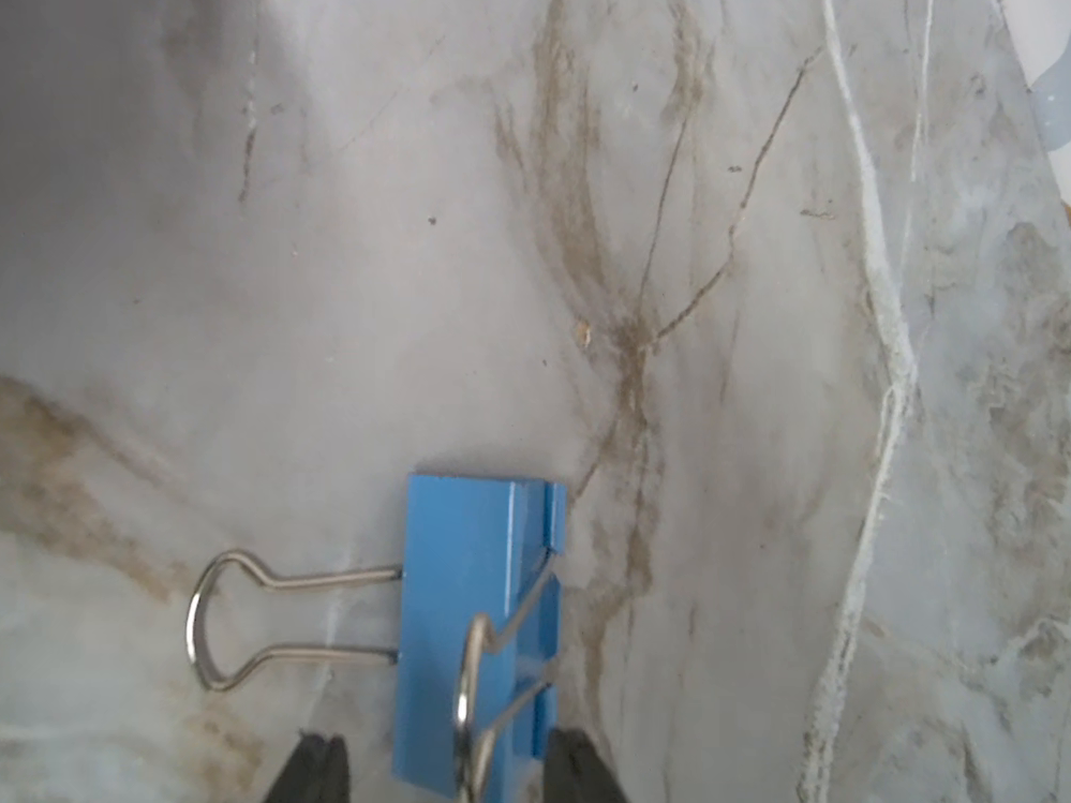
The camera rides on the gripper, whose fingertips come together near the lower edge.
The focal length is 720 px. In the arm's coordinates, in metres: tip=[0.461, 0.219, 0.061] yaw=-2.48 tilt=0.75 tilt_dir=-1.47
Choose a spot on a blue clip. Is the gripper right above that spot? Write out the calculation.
Blue clip: at (479, 618)
Going straight down, the gripper lands at: (350, 687)
Gap right in the picture ≈ 0.015 m
Gap up in the picture ≈ 0.013 m
Picture right, in the arm's axes = (cos(yaw), sin(yaw)) = (cos(-2.48), sin(-2.48)) = (-0.789, -0.614)
Picture up, in the arm's axes = (-sin(yaw), cos(yaw)) = (0.614, -0.789)
Move = gap right * picture right + gap up * picture up = 0.015 * (-0.789, -0.614) + 0.013 * (0.614, -0.789) = (-0.004, -0.019) m
New position = tip + move = (0.461, 0.219) + (-0.004, -0.019) = (0.457, 0.200) m
Length of the move = sqrt((-0.004)^2 + (-0.019)^2) = 0.019 m
Lined up (within 0.02 m)? 0.019 < 0.02, so yes
